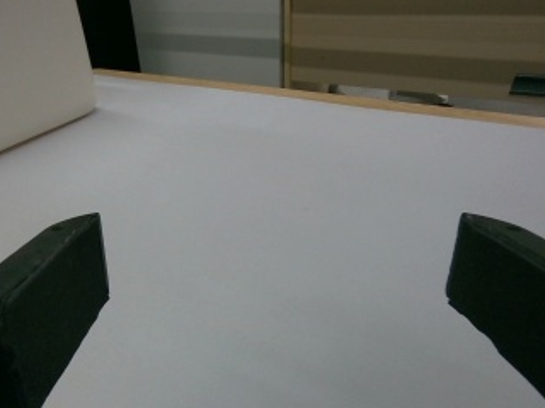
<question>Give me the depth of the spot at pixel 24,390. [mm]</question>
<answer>60 mm</answer>
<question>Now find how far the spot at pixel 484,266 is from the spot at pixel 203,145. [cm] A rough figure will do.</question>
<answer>31 cm</answer>
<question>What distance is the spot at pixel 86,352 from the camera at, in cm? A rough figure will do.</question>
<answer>17 cm</answer>
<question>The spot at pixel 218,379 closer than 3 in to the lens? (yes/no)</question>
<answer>No</answer>
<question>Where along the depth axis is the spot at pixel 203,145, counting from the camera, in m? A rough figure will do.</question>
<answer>0.36 m</answer>
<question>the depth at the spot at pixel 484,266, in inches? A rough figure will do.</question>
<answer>3 in</answer>
